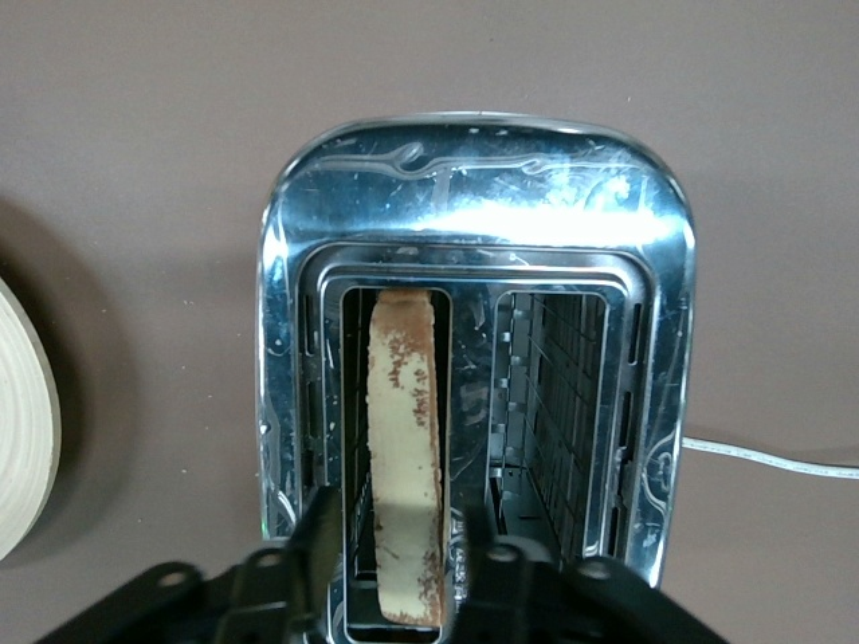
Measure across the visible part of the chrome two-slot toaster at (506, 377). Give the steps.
Physical size ≈ 14.9 cm
Endpoints: (258, 377), (686, 377)
Size in the image = 686 − 258 = 428 px
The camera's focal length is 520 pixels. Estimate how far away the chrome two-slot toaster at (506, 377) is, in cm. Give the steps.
Depth = focal length × physical size ÷ size in the image = 520 × 14.9 ÷ 428 = 18.1 cm
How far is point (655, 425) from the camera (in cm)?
18.3
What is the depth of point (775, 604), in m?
0.39
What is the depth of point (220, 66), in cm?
32.9
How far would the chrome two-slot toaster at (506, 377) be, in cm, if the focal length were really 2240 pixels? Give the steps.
Depth = focal length × physical size ÷ size in the image = 2240 × 14.9 ÷ 428 = 78.0 cm
